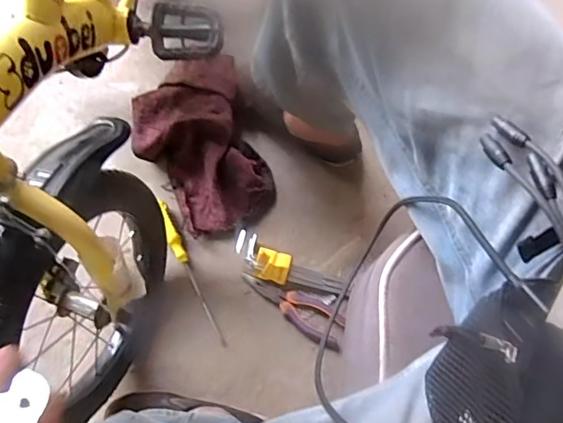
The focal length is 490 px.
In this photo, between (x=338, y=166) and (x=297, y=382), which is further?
(x=338, y=166)

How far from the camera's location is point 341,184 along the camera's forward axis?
2.758ft

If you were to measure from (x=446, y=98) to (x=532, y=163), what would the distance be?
0.295ft

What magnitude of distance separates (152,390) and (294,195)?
38.7cm

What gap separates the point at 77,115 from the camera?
85.2cm

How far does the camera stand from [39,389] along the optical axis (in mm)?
263

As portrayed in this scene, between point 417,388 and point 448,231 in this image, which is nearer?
point 417,388

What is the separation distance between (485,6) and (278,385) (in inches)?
23.39

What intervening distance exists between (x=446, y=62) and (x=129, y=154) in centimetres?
58.4

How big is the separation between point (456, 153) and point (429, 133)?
2.7 cm

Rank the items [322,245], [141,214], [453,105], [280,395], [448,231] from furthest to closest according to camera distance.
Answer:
1. [322,245]
2. [280,395]
3. [141,214]
4. [448,231]
5. [453,105]

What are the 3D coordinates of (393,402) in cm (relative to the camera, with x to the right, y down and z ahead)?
(8.7, 14.9, 37.1)

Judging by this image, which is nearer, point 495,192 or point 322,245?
point 495,192

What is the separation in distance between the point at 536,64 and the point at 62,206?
0.418 m

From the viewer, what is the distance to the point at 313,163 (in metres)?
0.851

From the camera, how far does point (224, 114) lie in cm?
79.3

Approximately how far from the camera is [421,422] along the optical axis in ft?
1.146

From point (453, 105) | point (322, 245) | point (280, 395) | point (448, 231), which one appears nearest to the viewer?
point (453, 105)

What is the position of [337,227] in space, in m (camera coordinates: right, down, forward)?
(0.096, 0.028, 0.822)

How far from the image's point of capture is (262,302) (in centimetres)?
78.0

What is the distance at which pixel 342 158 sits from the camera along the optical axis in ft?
2.690

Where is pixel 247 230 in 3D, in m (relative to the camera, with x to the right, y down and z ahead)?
(-0.055, 0.031, 0.804)

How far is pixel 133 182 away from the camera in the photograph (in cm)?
61.6
